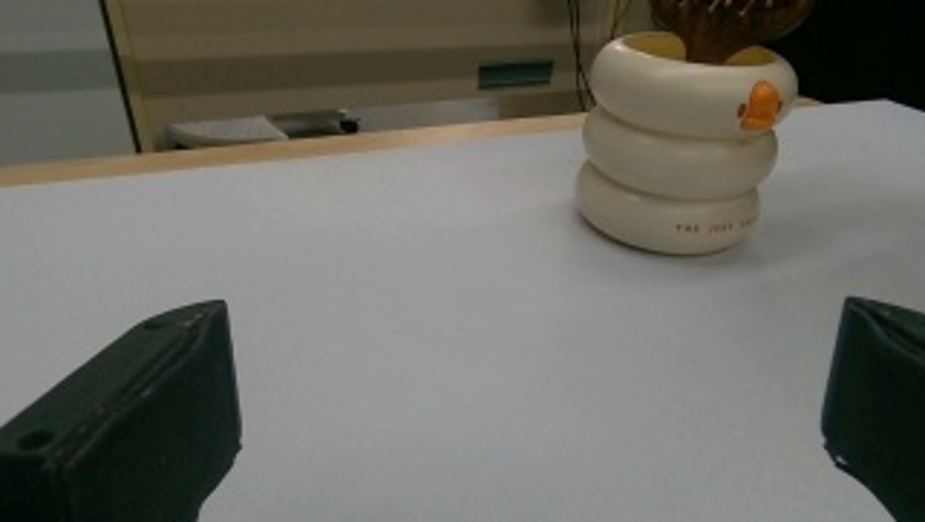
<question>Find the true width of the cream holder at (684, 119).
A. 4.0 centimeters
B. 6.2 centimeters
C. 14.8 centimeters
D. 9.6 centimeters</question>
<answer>D</answer>
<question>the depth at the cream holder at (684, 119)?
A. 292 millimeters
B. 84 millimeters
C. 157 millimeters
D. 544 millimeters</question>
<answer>A</answer>
